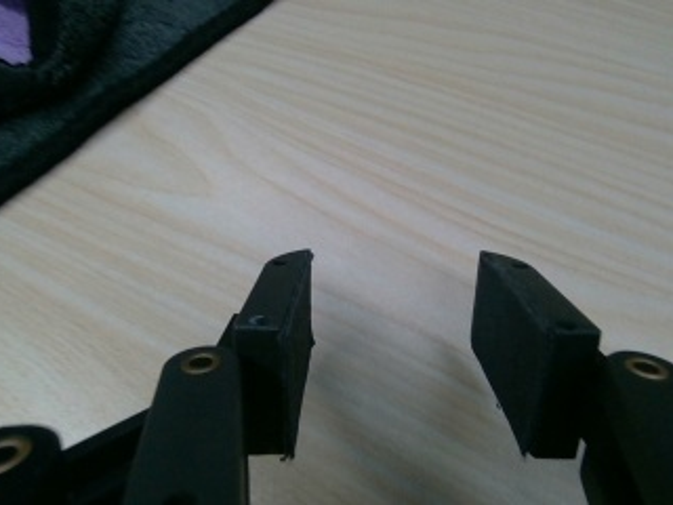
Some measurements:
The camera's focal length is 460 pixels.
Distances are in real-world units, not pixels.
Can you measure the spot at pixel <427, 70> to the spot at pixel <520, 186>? Looks like 64mm.
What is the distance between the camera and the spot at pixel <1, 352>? It's about 118mm away.
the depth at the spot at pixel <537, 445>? I'd say 71mm.
